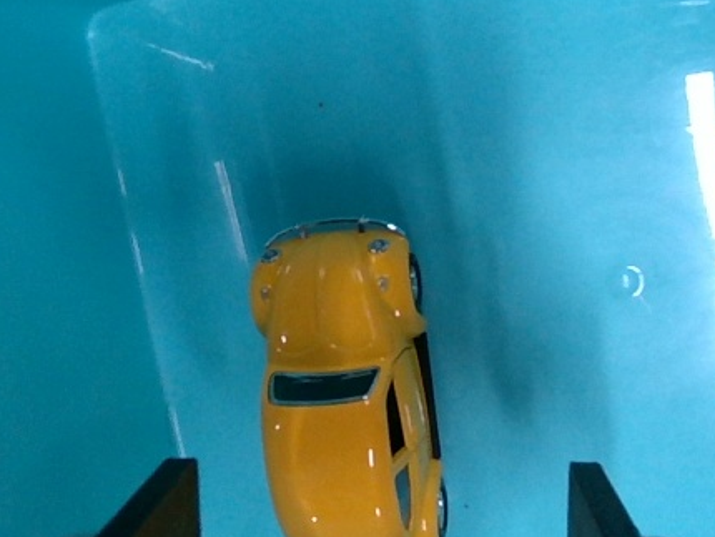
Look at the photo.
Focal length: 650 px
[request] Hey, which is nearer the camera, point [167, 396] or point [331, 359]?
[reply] point [331, 359]
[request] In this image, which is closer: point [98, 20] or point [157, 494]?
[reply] point [157, 494]
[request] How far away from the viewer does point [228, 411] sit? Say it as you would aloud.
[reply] two hundred twelve millimetres
